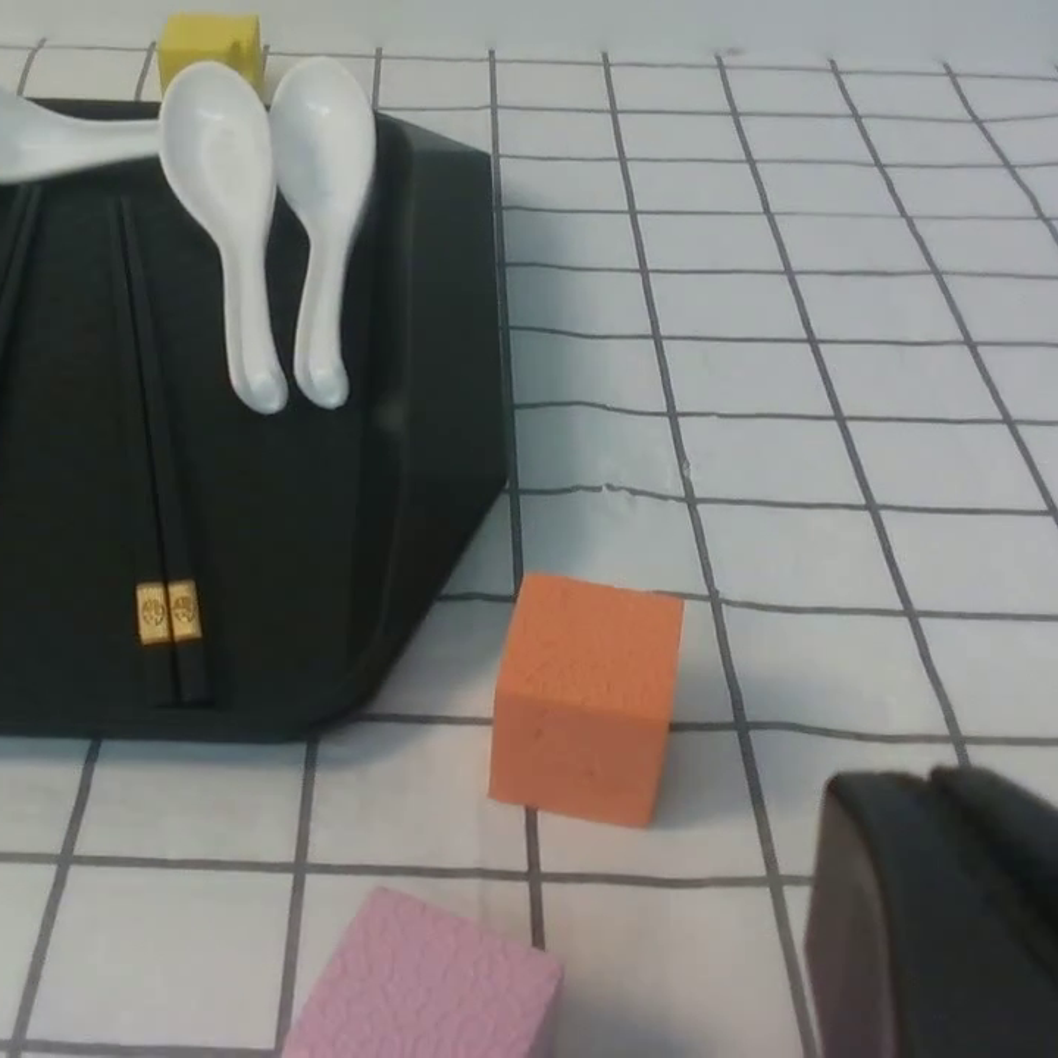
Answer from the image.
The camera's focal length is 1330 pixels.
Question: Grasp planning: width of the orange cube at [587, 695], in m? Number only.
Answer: 0.032

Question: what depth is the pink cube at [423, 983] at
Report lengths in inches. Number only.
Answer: 8.2

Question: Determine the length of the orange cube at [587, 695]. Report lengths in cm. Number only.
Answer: 4.6

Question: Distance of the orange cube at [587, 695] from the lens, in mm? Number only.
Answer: 246

